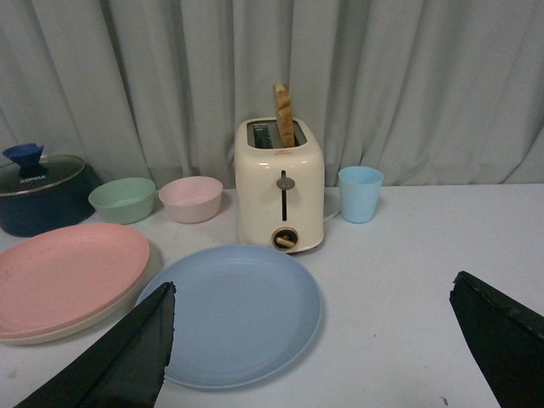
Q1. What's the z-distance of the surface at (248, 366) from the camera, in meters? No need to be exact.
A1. 0.36 m

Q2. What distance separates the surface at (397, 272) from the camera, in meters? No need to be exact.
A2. 0.50 m

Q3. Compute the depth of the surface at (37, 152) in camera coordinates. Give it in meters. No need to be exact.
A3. 0.59 m

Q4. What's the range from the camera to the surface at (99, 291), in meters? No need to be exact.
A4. 0.46 m

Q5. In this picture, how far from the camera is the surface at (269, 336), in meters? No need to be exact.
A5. 0.39 m

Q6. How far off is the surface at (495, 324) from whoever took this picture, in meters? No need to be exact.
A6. 0.08 m

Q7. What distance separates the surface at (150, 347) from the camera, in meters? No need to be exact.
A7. 0.08 m

